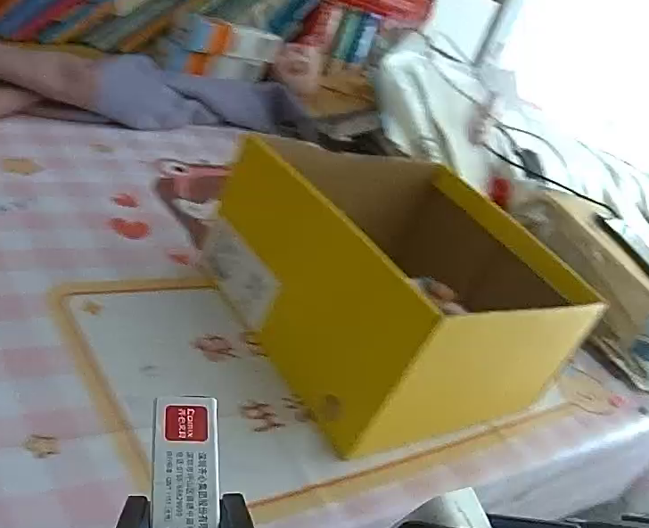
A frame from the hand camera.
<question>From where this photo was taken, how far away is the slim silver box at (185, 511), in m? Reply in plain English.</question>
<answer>Its depth is about 0.120 m.</answer>
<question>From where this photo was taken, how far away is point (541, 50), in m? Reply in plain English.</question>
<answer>Its depth is about 1.628 m.</answer>
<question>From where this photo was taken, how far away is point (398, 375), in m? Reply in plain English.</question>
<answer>Its depth is about 0.374 m.</answer>
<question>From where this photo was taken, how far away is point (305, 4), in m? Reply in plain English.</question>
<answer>Its depth is about 0.950 m.</answer>
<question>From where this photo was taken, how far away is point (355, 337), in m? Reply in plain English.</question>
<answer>Its depth is about 0.399 m.</answer>
